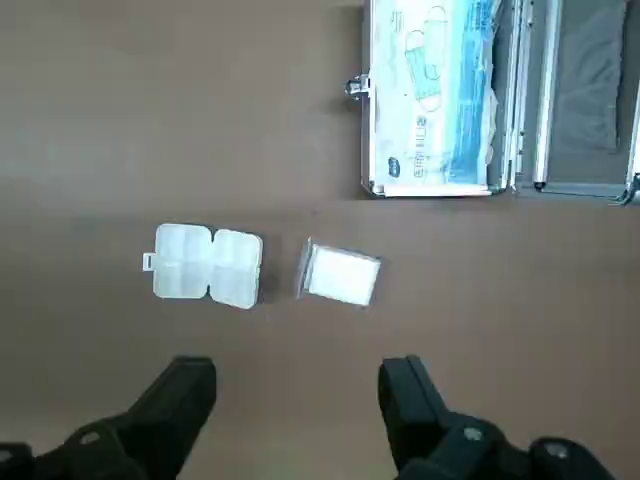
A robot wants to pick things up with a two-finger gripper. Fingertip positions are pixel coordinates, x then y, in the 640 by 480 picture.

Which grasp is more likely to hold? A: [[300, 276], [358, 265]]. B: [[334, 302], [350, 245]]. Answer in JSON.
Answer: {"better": "B", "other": "finger_hits_object"}

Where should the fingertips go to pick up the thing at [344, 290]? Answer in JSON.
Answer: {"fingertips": [[333, 301], [347, 244]]}

